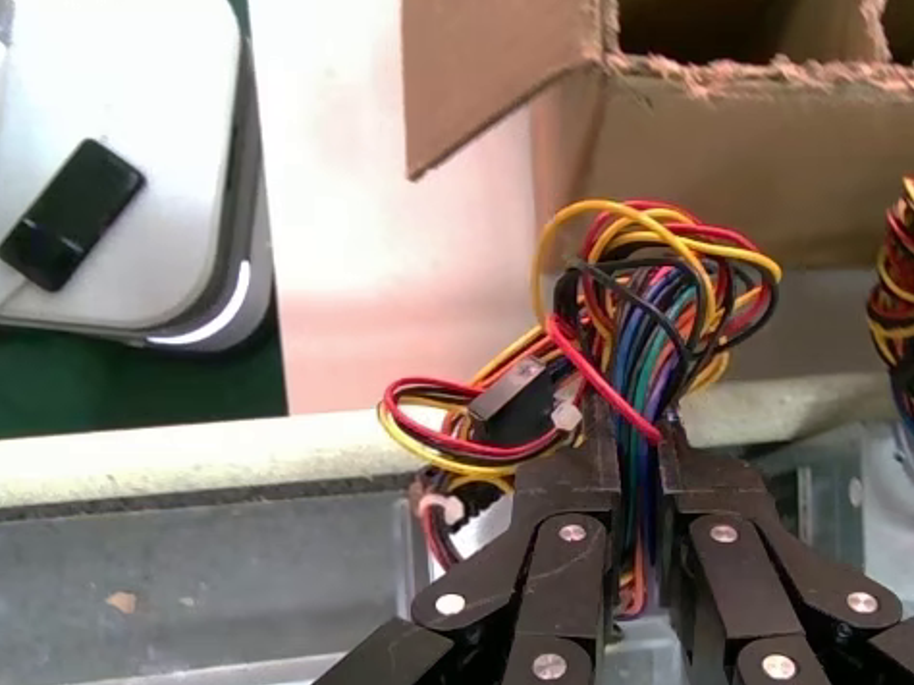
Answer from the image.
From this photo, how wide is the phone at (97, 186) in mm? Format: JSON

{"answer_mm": 79}

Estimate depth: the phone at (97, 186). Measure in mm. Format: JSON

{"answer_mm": 917}

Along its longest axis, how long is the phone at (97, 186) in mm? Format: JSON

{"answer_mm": 163}

